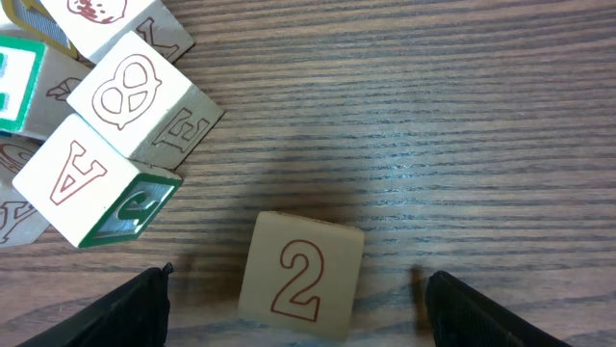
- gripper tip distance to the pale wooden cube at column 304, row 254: 17 mm
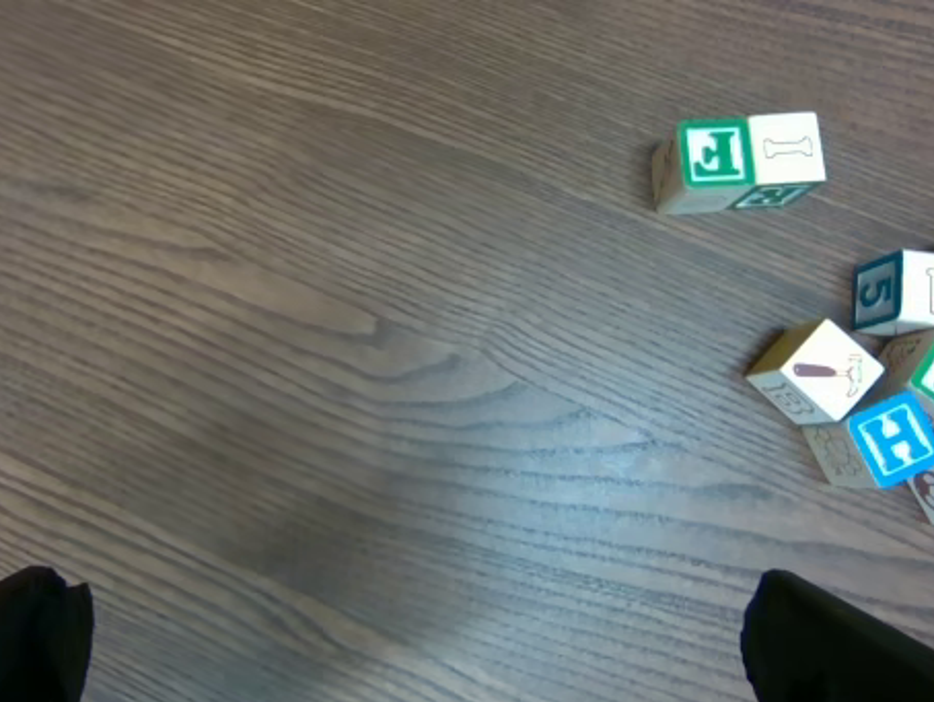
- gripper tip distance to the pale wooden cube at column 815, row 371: 243 mm
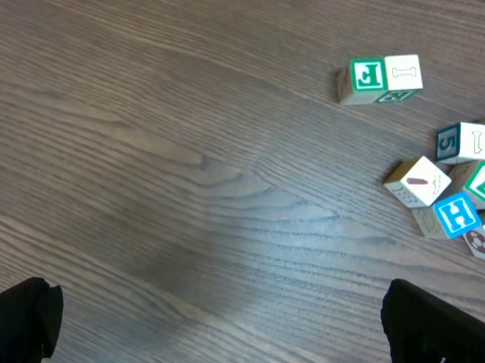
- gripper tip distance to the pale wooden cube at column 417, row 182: 243 mm
